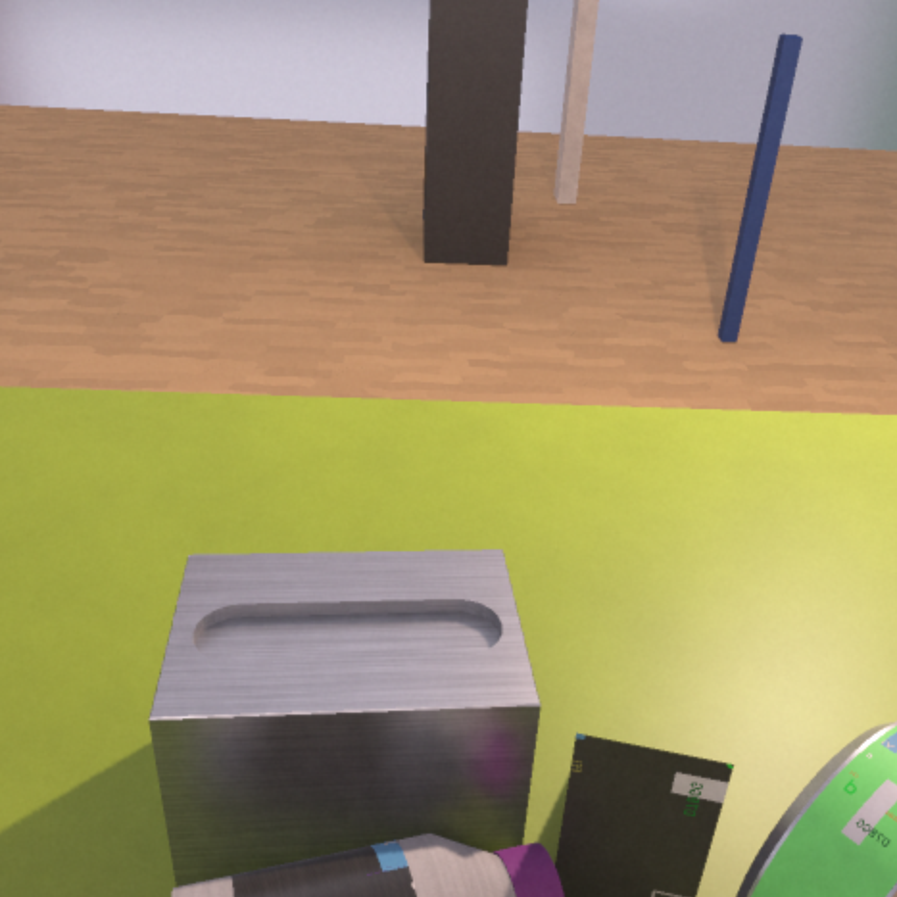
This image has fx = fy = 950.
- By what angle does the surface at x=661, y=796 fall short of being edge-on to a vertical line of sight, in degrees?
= 0
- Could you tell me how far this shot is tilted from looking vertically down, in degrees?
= 61
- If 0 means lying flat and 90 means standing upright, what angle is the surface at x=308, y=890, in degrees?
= 6
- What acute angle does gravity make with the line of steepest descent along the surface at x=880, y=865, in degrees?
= 52
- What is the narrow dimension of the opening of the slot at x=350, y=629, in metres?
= 0.028
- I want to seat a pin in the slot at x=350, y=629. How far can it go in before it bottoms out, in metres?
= 0.005
